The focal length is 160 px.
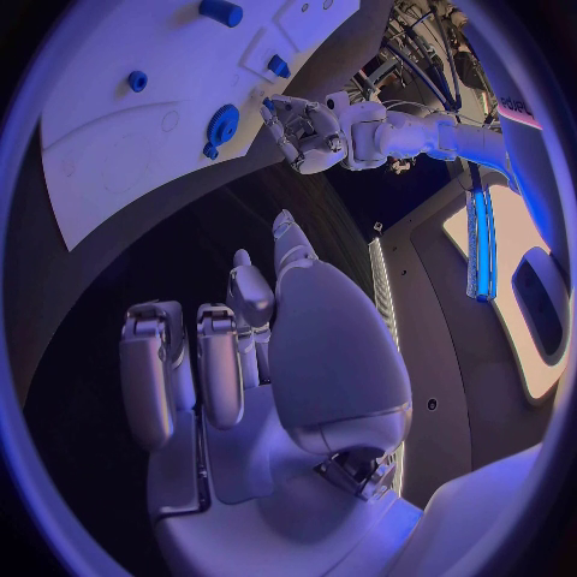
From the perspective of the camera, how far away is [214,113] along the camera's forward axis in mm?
163
